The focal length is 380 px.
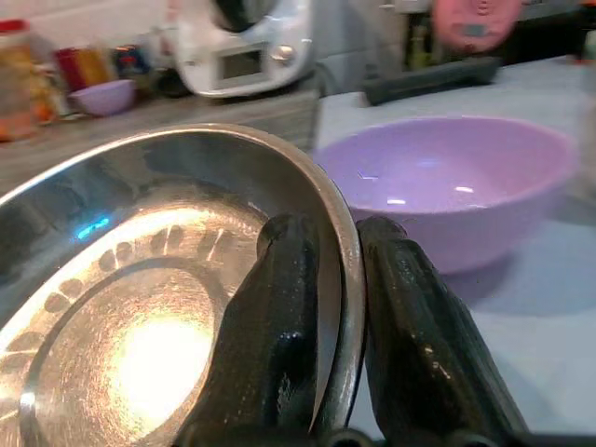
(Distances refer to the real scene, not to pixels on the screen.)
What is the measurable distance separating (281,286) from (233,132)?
9.1cm

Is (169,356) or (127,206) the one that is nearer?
(169,356)

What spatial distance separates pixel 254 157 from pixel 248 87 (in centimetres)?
64.0

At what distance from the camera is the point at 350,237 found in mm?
92

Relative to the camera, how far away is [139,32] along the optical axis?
99.2 cm

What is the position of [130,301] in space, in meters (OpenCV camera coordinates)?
(-0.068, 0.033, 0.152)

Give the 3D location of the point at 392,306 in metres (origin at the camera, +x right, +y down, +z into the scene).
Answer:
(0.017, 0.016, 0.067)

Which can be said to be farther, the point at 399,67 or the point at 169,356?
the point at 399,67

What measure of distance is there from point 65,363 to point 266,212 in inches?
3.70

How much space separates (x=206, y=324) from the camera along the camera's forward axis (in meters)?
0.135

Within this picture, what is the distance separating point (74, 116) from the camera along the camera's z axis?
0.944m

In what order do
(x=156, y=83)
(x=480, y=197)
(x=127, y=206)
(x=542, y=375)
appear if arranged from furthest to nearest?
(x=156, y=83) → (x=480, y=197) → (x=127, y=206) → (x=542, y=375)

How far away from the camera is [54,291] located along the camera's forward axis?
16.5cm

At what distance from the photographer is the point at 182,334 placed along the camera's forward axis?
5.29 inches

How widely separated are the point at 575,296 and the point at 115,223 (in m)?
0.225

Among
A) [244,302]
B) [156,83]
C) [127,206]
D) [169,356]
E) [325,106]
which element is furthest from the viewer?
[156,83]

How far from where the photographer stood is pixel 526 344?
16.6cm

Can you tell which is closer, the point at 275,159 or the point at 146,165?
the point at 275,159

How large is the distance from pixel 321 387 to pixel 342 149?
0.194m

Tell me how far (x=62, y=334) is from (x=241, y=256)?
0.078 metres

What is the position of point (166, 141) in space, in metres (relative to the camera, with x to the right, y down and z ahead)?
(-0.056, -0.033, 0.159)

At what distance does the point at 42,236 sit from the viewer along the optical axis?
16.7cm

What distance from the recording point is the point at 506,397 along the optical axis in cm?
6.0
